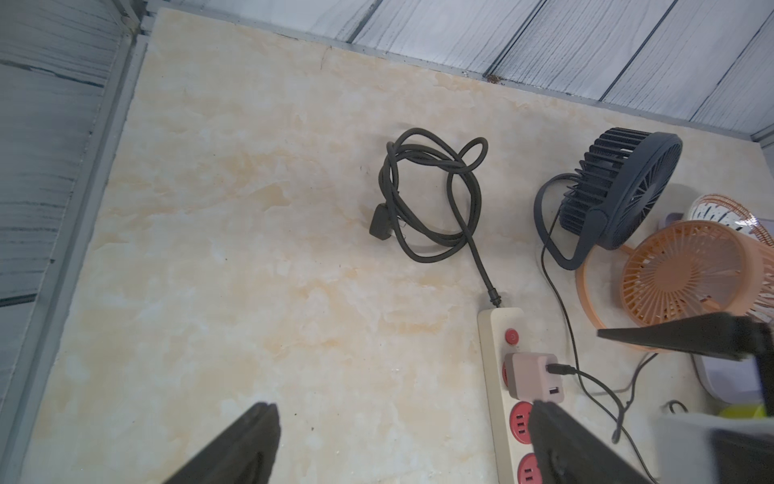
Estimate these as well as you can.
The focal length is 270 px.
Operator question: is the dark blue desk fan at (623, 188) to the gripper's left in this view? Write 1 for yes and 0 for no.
0
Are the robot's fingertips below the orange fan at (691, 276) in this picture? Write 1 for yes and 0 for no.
1
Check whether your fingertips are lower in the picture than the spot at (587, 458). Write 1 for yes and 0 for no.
0
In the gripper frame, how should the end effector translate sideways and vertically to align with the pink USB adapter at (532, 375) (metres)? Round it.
0.13 to the right, 0.12 down
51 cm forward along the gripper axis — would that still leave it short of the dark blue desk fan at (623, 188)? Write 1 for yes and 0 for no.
0
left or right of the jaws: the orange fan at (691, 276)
right
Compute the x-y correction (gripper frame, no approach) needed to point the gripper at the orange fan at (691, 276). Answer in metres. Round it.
0.31 to the right, 0.06 down
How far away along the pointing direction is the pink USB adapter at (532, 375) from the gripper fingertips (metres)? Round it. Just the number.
0.11
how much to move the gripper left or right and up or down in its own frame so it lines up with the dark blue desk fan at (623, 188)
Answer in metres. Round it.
0.23 to the right, 0.02 up
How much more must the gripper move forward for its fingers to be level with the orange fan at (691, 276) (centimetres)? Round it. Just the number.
18
